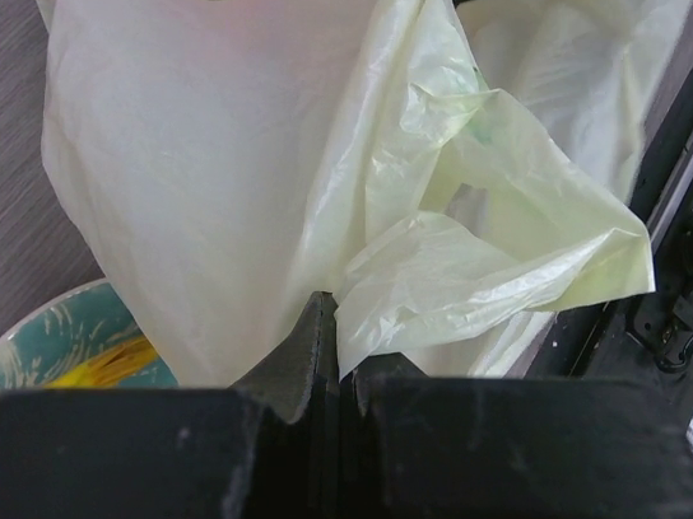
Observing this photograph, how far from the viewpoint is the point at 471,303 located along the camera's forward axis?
0.385ft

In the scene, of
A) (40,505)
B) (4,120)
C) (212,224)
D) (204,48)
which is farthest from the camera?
(4,120)

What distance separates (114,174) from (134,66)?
0.055 m

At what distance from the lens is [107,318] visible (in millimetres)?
271

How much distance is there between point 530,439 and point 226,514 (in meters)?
0.019

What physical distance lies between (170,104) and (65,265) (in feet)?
0.416

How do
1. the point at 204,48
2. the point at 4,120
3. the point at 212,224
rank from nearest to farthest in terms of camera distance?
1. the point at 212,224
2. the point at 204,48
3. the point at 4,120

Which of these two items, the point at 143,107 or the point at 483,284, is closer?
the point at 483,284

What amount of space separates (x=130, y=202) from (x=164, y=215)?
1.5cm

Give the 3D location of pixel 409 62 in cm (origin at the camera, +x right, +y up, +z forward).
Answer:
(1.9, 6.0, 14.9)

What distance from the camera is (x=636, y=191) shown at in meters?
0.429

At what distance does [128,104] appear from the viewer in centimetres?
21.5

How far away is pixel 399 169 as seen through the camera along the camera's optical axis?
15.2 centimetres

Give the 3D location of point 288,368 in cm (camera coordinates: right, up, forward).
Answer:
(-1.0, -1.9, 8.9)

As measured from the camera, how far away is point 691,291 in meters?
0.408

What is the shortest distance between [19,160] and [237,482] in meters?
0.320

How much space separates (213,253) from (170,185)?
0.118ft

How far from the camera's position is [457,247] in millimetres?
138

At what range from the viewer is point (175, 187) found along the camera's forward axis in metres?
0.208

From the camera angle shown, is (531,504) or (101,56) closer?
(531,504)

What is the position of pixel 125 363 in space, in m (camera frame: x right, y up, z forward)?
(-0.121, -0.057, 0.274)

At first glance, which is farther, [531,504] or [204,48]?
[204,48]

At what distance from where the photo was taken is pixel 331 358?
0.095 meters
